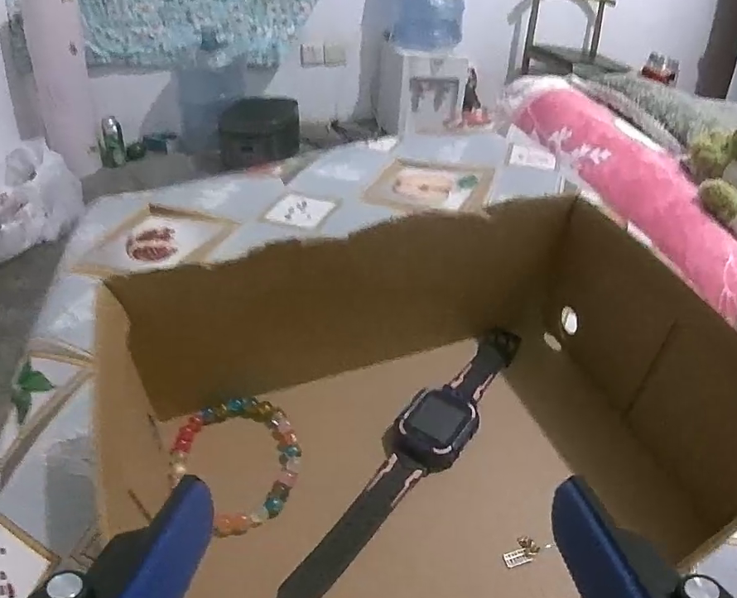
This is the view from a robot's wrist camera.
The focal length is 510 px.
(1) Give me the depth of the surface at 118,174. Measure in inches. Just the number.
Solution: 61
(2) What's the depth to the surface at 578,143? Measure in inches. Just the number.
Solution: 24
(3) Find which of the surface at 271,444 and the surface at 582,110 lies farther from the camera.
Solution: surface at 582,110
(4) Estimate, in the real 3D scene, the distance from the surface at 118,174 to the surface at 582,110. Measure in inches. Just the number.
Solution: 58
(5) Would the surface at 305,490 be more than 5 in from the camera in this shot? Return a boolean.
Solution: True
